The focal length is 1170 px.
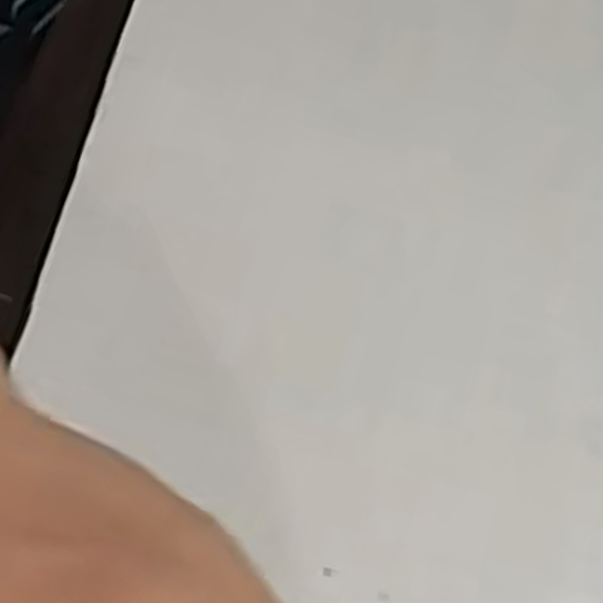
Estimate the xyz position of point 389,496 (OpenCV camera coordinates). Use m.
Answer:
(0.021, 0.046, 0.289)

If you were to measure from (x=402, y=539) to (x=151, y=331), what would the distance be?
8.4 cm

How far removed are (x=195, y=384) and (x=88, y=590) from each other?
103mm

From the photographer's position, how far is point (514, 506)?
0.943 feet

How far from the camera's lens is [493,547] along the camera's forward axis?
0.283m

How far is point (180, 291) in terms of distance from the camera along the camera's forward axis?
1.036 feet

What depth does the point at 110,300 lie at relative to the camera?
12.26 inches

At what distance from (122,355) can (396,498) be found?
79 millimetres

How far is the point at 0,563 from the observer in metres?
0.203

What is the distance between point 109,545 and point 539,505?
0.119 metres

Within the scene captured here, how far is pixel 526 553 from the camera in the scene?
283mm

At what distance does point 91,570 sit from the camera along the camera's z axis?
20.6 centimetres

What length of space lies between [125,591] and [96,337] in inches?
4.41

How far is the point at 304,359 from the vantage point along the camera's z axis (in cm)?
30.6

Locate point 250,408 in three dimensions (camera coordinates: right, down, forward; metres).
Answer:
(-0.013, 0.026, 0.301)

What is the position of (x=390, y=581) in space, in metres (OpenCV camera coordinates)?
(0.021, 0.063, 0.278)

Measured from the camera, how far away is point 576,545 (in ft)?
0.934
